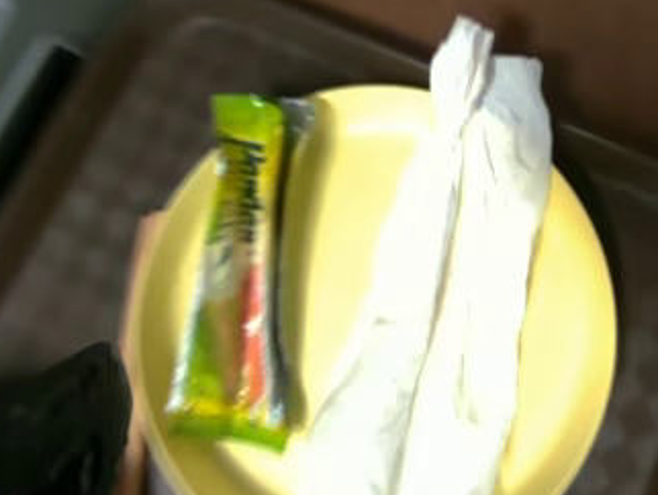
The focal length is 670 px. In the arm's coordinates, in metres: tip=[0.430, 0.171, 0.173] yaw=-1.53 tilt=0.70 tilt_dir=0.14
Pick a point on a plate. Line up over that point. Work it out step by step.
Plate: pixel (231, 479)
Spot straight below the gripper: (461, 368)
Offset right in the picture ≈ -0.088 m
Offset up in the picture ≈ -0.042 m
Picture right, in the arm's axes = (cos(yaw), sin(yaw)) = (cos(-1.53), sin(-1.53)) = (0.041, -0.999)
Picture up, in the arm's axes = (-sin(yaw), cos(yaw)) = (0.999, 0.041)
Move = offset right · picture right + offset up · picture up = -0.088 · (0.041, -0.999) + (-0.042) · (0.999, 0.041) = (-0.046, 0.086) m
New position = tip + move = (0.430, 0.171) + (-0.046, 0.086) = (0.384, 0.257) m
Distance to move = √((-0.046)² + 0.086²) = 0.098 m
Lined up to begin with (within 0.02 m)? 0.098 ≥ 0.02, so no
